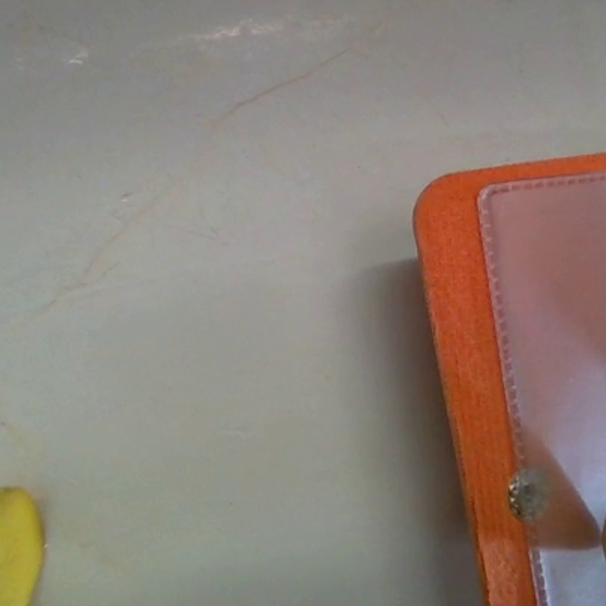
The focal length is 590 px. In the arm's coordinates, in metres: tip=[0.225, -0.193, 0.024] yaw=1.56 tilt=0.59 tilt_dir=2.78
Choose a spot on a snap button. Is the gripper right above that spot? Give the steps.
Snap button: pixel (524, 497)
Where the gripper would land: (308, 502)
Error right in the picture: about 0.030 m
Error up in the picture: about 0.003 m
Picture right, in the arm's axes = (cos(yaw), sin(yaw)) = (cos(1.56), sin(1.56)) = (0.011, 1.000)
Picture up, in the arm's axes = (-sin(yaw), cos(yaw)) = (-1.000, 0.011)
Move = error right * picture right + error up * picture up = 0.030 * (0.011, 1.000) + 0.003 * (-1.000, 0.011) = (-0.003, 0.030) m
Target = tip + move = (0.225, -0.193) + (-0.003, 0.030) = (0.222, -0.163) m
Length of the move = sqrt((-0.003)^2 + 0.030^2) = 0.030 m
Lined up (within 0.02 m)? 0.030 >= 0.02, so no
